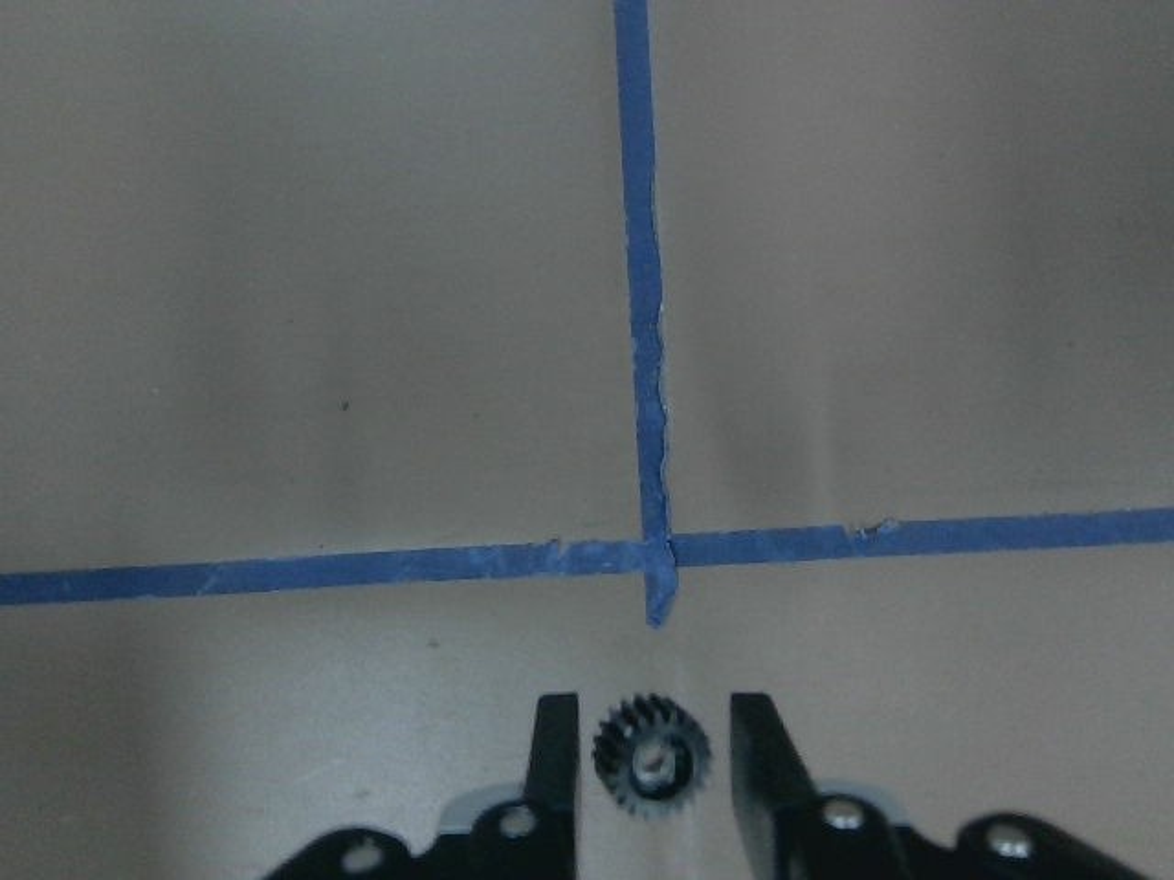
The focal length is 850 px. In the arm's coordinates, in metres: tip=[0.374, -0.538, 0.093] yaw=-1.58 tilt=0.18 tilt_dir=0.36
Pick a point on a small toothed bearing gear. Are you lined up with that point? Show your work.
Small toothed bearing gear: pixel (653, 754)
Spot straight below the gripper: (653, 746)
Offset right in the picture ≈ 0.000 m
Offset up in the picture ≈ 0.000 m
Picture right, in the arm's axes = (cos(yaw), sin(yaw)) = (cos(-1.58), sin(-1.58)) = (-0.009, -1.000)
Picture up, in the arm's axes = (-sin(yaw), cos(yaw)) = (1.000, -0.009)
Move = offset right × picture right + offset up × picture up = 0.000 × (-0.009, -1.000) + 0.000 × (1.000, -0.009) = (0.000, 0.000) m
Target = tip + move = (0.374, -0.538) + (0.000, 0.000) = (0.374, -0.538) m
Distance to move = √(0.000² + 0.000²) = 0.000 m
Lined up (within 0.02 m)? 0.000 < 0.02, so yes
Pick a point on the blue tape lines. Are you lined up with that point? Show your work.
Blue tape lines: pixel (635, 274)
Spot straight below the gripper: (653, 746)
Offset right in the picture ≈ -0.002 m
Offset up in the picture ≈ 0.113 m
Picture right, in the arm's axes = (cos(yaw), sin(yaw)) = (cos(-1.58), sin(-1.58)) = (-0.009, -1.000)
Picture up, in the arm's axes = (-sin(yaw), cos(yaw)) = (1.000, -0.009)
Move = offset right × picture right + offset up × picture up = -0.002 × (-0.009, -1.000) + 0.113 × (1.000, -0.009) = (0.113, 0.001) m
Target = tip + move = (0.374, -0.538) + (0.113, 0.001) = (0.487, -0.537) m
Distance to move = √(0.113² + 0.001²) = 0.113 m
Lined up (within 0.02 m)? 0.113 ≥ 0.02, so no
